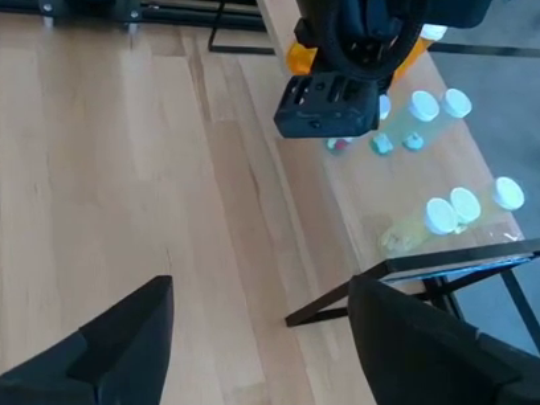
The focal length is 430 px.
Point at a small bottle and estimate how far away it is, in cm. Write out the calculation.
Position in the image: (433, 223)
Opposite edges: (382, 245), (454, 209)
Apparent size = sqrt((454 - 382)**2 + (245 - 209)**2) = 80 px
Actual size ~ 6.1 cm
Depth = focal length * actual size / apparent size = 430 * 6.1 / 80 = 32.8 cm
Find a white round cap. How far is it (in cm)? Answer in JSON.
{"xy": [424, 103], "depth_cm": 35.6}
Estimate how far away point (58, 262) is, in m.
0.423
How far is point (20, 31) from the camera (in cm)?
52.5
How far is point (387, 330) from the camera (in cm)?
8.3
